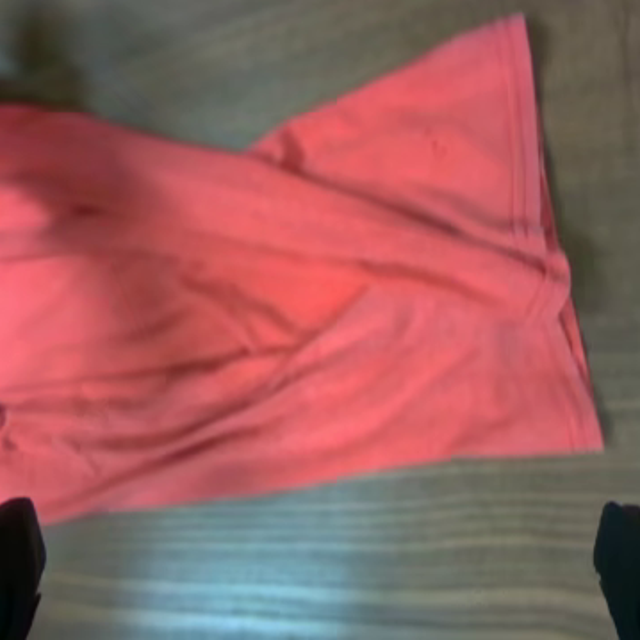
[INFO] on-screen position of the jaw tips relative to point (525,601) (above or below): above
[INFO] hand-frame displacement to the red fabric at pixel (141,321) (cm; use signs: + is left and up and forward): (13.8, -10.3, 30.3)
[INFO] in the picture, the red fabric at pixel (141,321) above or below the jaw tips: above
